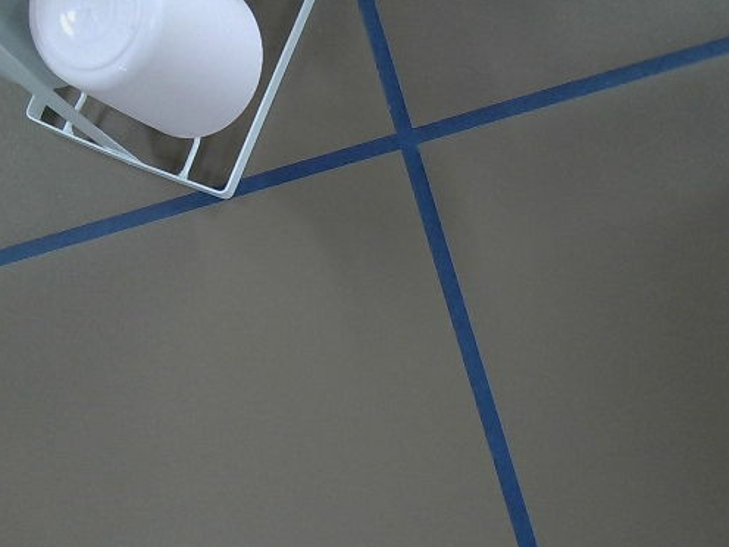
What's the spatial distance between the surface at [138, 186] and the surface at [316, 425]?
Somewhere around 17.9 centimeters.
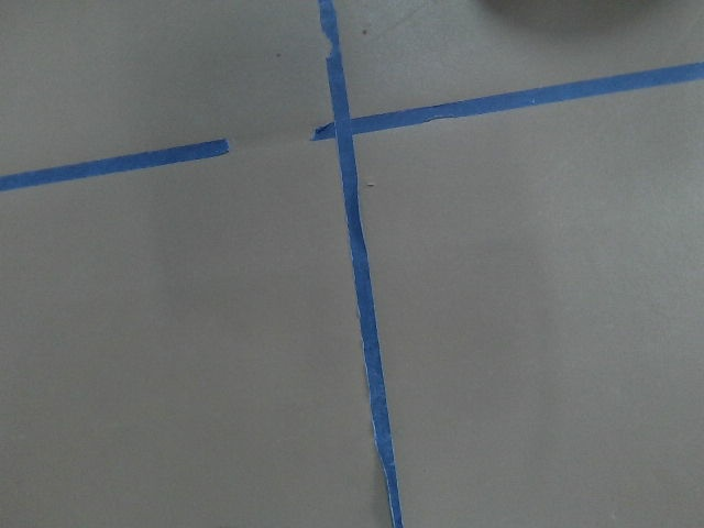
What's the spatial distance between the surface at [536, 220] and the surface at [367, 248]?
Somewhere around 10.0 centimeters.
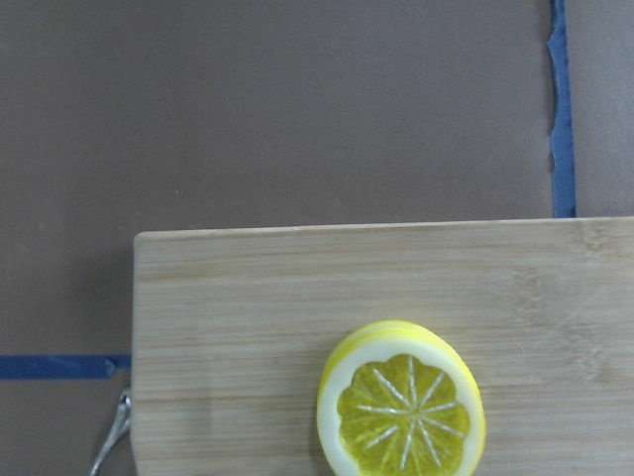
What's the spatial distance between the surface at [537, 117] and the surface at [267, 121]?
Somewhere around 12.1 centimeters.
